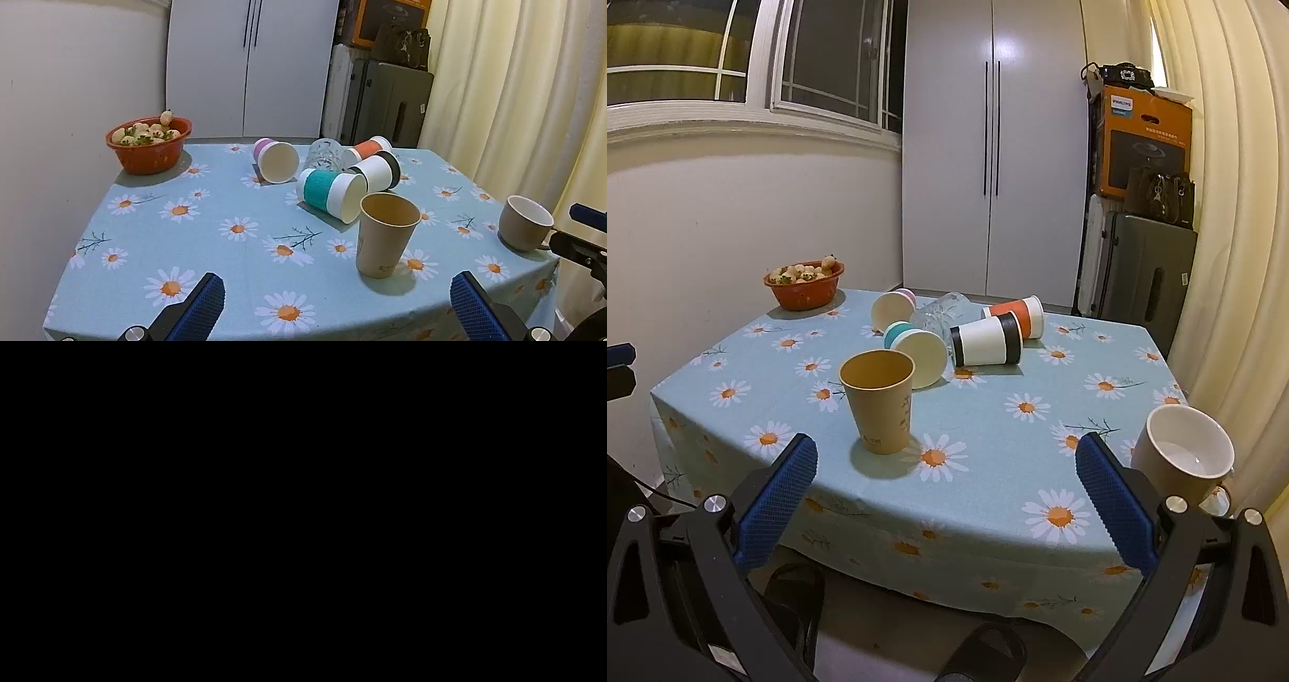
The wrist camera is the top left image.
Of the orange-banded cup @ (x=367, y=148) and the brown paper cup @ (x=386, y=235), the lower depth value goes to the brown paper cup.
Comparing how far the teal-banded cup @ (x=331, y=194) and the blue daisy tablecloth @ (x=227, y=253) are from the camera, the nearer is the blue daisy tablecloth.
Along the camera's viewing axis, the pink cup @ (x=276, y=159) is 483 millimeters out.
The span of the brown paper cup @ (x=386, y=235) along its longest direction is 103 millimeters.
